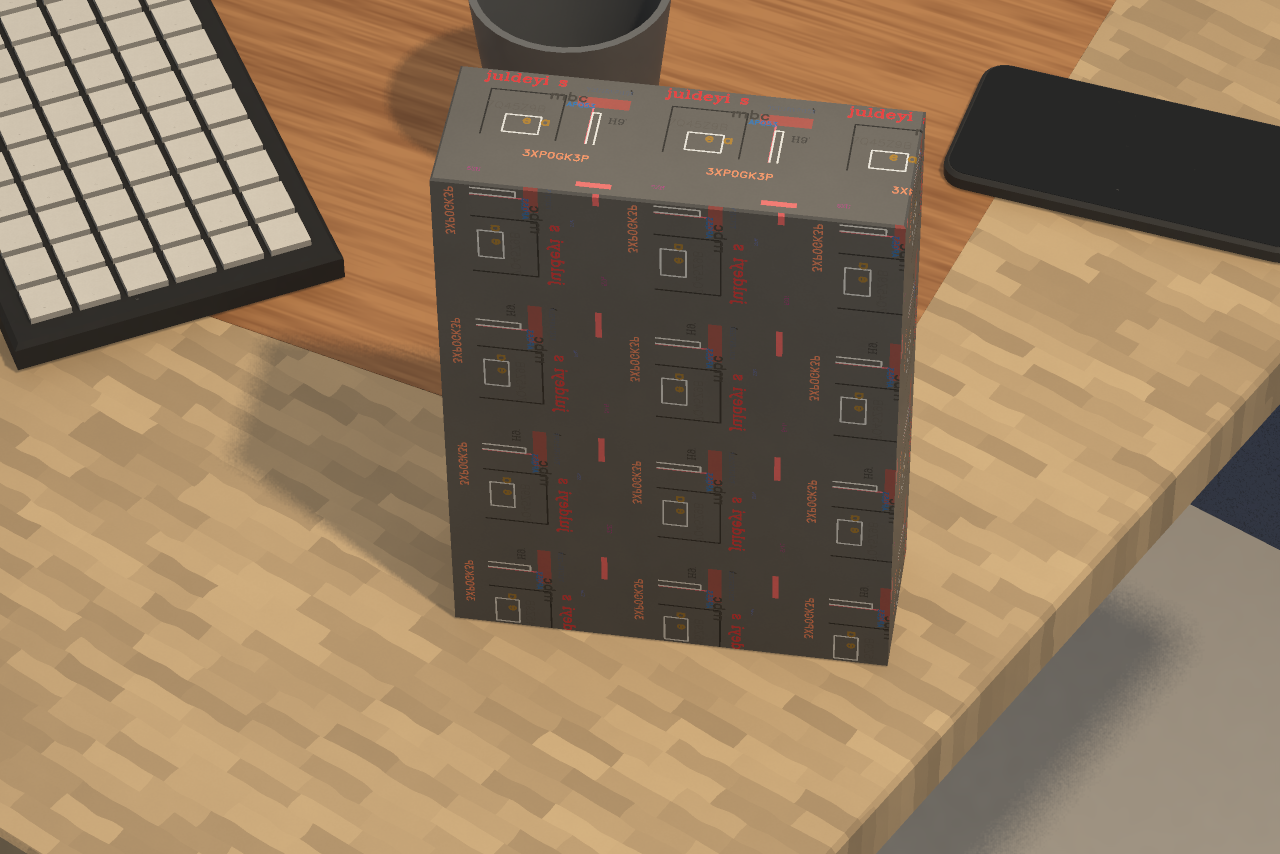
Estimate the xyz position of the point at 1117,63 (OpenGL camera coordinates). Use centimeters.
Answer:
(19.1, 14.5, -188.9)

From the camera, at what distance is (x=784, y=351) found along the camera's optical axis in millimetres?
1565

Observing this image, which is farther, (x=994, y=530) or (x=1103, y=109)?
(x=1103, y=109)

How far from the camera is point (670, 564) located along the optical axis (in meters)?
1.65

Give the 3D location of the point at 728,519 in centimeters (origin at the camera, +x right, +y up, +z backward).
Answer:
(3.0, -3.2, -163.0)

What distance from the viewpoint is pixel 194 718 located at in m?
1.66

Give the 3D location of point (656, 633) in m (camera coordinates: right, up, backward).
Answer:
(0.006, -0.073, -1.679)

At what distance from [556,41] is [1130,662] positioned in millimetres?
927

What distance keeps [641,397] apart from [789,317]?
0.07 meters

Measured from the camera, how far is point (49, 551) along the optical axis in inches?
67.51

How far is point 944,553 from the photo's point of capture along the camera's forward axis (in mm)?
1709

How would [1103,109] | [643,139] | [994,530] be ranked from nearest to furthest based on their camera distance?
[643,139]
[994,530]
[1103,109]

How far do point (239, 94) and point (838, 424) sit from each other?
377 mm

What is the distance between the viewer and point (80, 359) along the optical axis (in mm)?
1782

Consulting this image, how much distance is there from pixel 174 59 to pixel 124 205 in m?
0.09

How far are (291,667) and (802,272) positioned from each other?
0.26 metres

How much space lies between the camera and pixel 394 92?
1.88 metres

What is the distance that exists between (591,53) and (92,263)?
8.22 inches

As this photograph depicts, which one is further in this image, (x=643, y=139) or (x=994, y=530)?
(x=994, y=530)

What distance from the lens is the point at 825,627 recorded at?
1662 millimetres

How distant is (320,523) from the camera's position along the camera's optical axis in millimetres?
1723

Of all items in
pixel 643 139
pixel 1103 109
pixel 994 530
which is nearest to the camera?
pixel 643 139
